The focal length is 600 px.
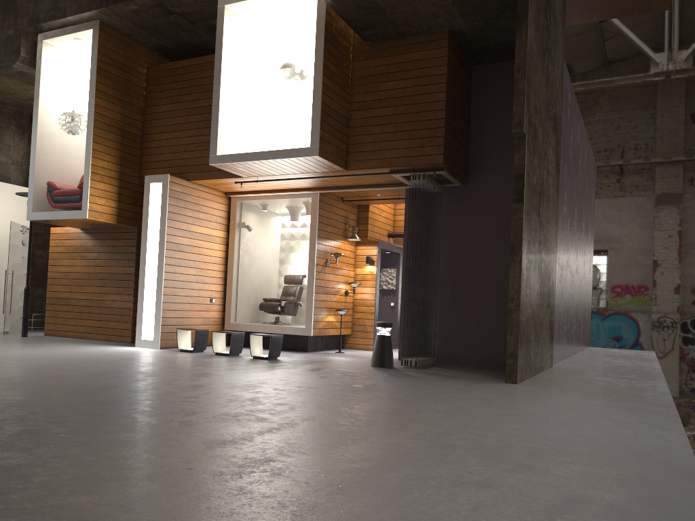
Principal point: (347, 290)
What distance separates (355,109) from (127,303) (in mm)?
5704

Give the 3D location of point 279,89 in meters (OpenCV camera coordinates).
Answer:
(-1.25, -3.72, 11.15)

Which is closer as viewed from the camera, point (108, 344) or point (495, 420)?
point (495, 420)

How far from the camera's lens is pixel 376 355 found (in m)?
9.12

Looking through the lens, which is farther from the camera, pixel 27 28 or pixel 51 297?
pixel 51 297

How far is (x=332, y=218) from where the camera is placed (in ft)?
38.7

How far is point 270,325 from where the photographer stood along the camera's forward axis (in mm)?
11729

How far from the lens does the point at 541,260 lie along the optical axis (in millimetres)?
9222

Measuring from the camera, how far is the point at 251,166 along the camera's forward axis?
962cm

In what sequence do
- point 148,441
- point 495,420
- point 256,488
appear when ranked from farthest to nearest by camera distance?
point 495,420, point 148,441, point 256,488

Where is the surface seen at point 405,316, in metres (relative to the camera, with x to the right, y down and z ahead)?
(0.90, 0.40, 9.32)

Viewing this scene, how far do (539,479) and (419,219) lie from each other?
6.48 m

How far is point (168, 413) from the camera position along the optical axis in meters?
4.60

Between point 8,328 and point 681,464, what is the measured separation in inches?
490

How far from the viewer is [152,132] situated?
37.6 ft

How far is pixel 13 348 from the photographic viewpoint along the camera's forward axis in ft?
30.8

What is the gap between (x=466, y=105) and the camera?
32.6 ft

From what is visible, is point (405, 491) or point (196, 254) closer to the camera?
point (405, 491)

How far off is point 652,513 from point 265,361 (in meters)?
6.87

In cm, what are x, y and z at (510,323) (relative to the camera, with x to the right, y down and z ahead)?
(211, 42, 776)

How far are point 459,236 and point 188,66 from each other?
19.5 feet

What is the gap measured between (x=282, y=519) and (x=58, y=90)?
1157 cm

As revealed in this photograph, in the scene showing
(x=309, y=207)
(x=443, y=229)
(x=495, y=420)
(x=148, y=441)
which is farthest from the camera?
(x=309, y=207)
